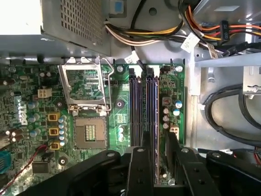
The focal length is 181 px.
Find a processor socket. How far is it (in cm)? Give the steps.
Position in the image: (89, 132)
Opposite edges: (75, 133), (106, 133)
Apparent span = 106 − 75 = 31 px
Actual span ≈ 3.9 cm
Distance = focal length × actual span / apparent span = 181 × 3.9 / 31 = 22.8 cm
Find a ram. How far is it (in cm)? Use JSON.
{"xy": [156, 127], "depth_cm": 21.1}
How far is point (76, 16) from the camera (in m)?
0.117
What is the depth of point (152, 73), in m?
0.204
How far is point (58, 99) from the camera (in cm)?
22.2
